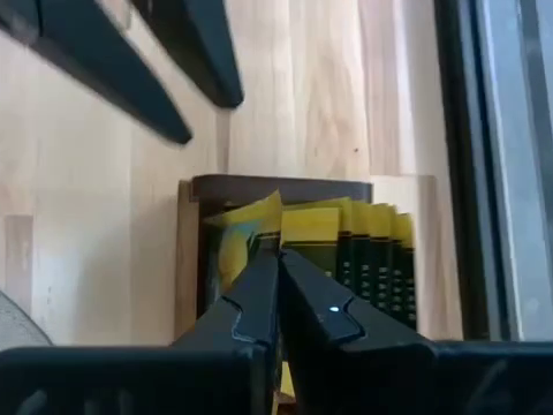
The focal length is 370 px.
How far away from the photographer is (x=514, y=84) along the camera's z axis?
0.252m

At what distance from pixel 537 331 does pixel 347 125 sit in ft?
0.533

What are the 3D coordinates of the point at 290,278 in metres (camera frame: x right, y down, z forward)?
(0.003, 0.016, 0.088)

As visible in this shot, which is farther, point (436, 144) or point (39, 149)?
point (436, 144)

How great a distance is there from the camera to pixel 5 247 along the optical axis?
0.532 ft

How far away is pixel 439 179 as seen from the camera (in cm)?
23.3

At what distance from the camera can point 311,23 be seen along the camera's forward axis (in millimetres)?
220

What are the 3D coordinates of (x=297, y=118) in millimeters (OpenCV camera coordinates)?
(11, -50, 211)

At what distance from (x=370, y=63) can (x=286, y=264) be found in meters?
0.176

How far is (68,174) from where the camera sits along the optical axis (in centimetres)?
17.3

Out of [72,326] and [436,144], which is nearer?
[72,326]

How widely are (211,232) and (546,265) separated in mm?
218

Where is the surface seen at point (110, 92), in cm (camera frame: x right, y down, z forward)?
(-3.2, -2.2, 6.9)

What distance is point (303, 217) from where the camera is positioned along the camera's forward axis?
0.130 m

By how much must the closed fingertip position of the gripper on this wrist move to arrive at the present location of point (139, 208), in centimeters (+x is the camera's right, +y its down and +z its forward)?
(-7.0, -1.8, 7.2)

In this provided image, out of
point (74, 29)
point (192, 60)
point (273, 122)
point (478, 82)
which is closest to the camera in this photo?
point (74, 29)

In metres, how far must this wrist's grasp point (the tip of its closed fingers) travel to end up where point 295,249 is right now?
0.019

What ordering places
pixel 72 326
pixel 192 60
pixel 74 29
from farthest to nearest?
pixel 72 326
pixel 192 60
pixel 74 29

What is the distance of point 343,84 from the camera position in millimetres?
222

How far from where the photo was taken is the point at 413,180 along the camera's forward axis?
22.8 centimetres

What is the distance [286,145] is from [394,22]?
4.30 inches

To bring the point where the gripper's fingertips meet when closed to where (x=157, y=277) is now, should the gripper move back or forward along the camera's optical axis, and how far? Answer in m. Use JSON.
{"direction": "forward", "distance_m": 0.071}

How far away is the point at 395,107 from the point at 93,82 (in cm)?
19.7

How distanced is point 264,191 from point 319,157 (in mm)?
81

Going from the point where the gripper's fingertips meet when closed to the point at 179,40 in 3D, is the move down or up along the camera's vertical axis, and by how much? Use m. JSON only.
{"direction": "up", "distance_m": 0.055}

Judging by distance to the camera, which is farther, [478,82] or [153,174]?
[478,82]

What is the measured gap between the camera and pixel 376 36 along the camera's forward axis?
0.761 ft
